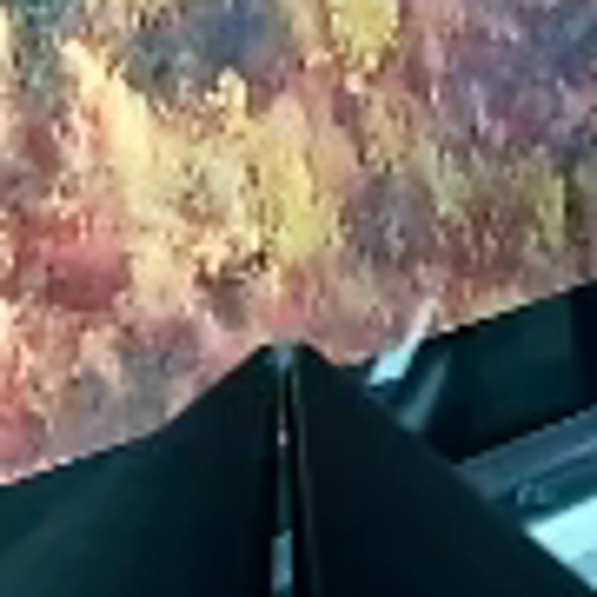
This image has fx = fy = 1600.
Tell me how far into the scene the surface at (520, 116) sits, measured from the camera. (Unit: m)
Roughly 0.42 metres.
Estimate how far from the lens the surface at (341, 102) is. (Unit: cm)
Roughly 39 centimetres from the viewpoint.
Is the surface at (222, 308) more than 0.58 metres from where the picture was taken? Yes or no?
No
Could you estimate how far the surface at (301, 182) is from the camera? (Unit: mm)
It's about 383 millimetres away.
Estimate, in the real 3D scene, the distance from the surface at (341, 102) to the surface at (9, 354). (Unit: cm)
They're about 11 centimetres apart.
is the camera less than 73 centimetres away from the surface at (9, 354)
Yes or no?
Yes
